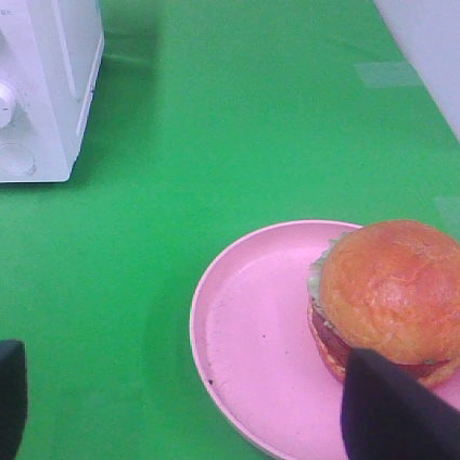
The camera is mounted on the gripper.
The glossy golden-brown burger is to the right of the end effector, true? yes
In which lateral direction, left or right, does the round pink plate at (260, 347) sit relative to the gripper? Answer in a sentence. In the photo, the round pink plate is found to the right of the gripper.
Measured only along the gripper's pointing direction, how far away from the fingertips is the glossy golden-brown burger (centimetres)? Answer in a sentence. The remaining forward travel before the fingers are even with the glossy golden-brown burger is 17.3 centimetres.
